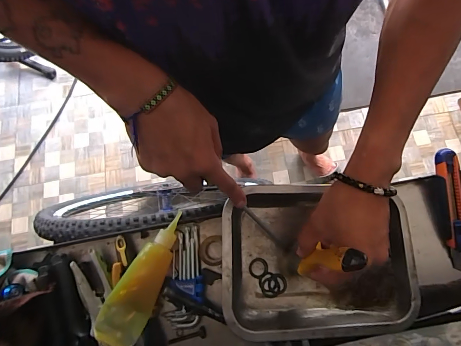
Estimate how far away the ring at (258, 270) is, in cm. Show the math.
Endpoints: (258, 257), (258, 279)
Physical size: about 3.1 cm
Size in pixels = 279 - 257 = 22 px
Focal length: about 310 px
Distance from the camera = focal length * physical size / size in pixels = 310 * 3.1 / 22 = 43.7 cm
